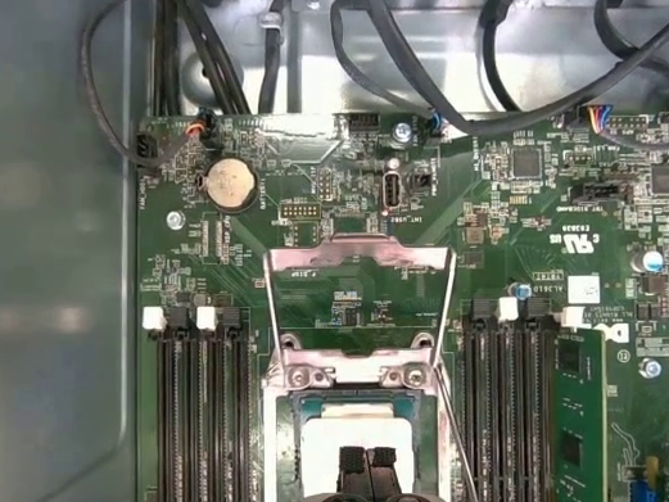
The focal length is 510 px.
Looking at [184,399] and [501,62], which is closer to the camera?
[184,399]

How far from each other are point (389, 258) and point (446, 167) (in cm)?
4.5

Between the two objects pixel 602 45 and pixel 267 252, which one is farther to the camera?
pixel 602 45

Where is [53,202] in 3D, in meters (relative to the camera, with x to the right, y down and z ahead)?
(-0.086, -0.015, 0.156)

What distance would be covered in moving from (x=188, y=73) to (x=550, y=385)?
0.205 meters

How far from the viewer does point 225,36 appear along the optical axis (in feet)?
0.777

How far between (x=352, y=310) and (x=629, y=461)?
0.424 ft

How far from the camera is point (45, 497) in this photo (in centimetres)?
14.7

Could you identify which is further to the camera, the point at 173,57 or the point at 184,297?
the point at 173,57

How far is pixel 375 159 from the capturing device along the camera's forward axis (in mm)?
213

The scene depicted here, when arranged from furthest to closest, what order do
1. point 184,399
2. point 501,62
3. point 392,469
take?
1. point 501,62
2. point 184,399
3. point 392,469

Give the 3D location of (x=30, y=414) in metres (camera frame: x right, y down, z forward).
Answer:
(-0.086, 0.046, 0.141)

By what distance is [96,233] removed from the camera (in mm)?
184

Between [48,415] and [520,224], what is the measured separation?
0.184 metres

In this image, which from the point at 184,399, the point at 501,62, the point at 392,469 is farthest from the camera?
the point at 501,62

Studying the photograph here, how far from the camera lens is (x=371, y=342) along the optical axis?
0.679 ft

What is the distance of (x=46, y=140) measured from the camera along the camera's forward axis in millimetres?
153

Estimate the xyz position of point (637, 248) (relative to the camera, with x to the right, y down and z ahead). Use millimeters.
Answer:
(126, -1, 209)

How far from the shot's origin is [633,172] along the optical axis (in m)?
0.211

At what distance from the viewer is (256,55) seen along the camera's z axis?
23.5 centimetres

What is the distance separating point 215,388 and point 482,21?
0.197m

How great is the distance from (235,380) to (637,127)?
0.646ft

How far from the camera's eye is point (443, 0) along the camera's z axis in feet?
0.764
